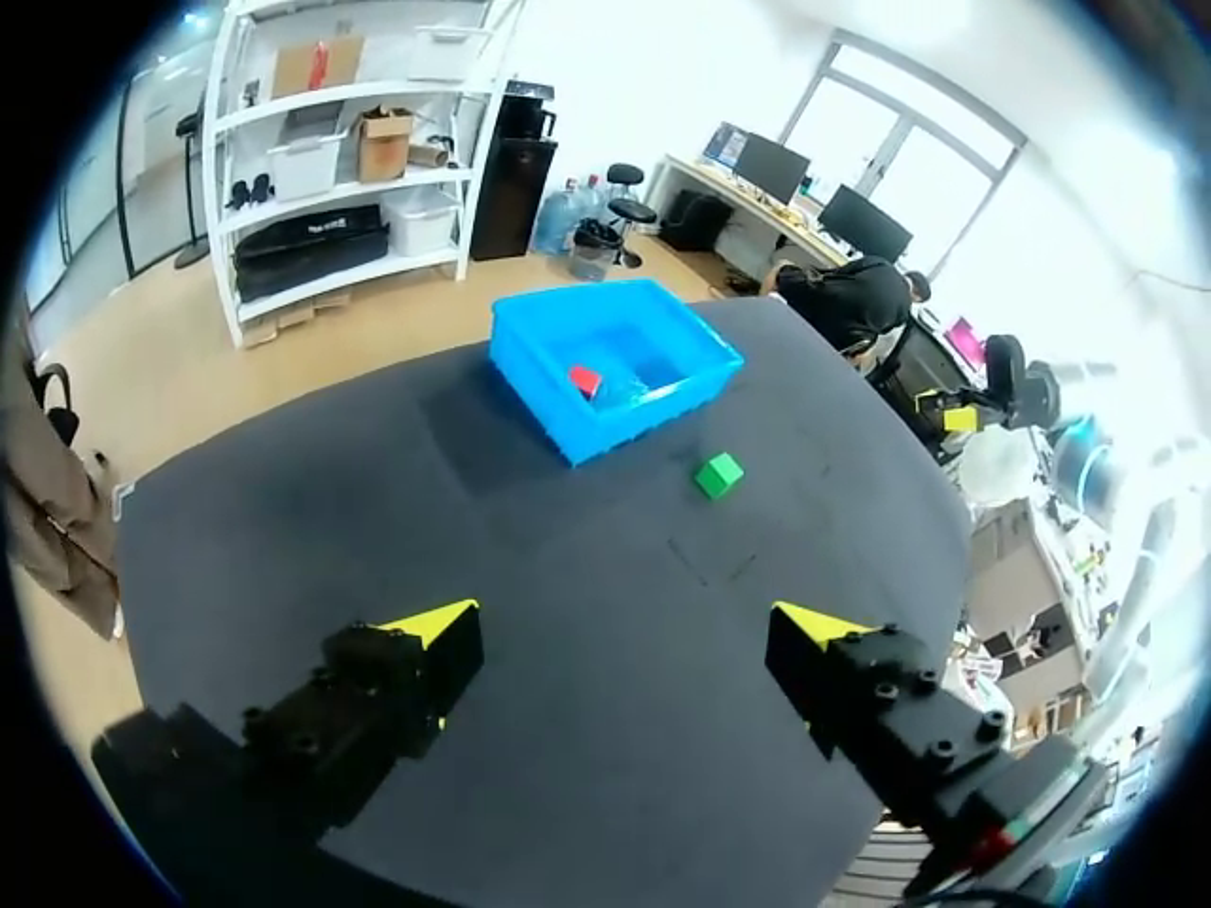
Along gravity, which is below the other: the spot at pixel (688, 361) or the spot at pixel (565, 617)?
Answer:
The spot at pixel (565, 617).
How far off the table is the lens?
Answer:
277mm.
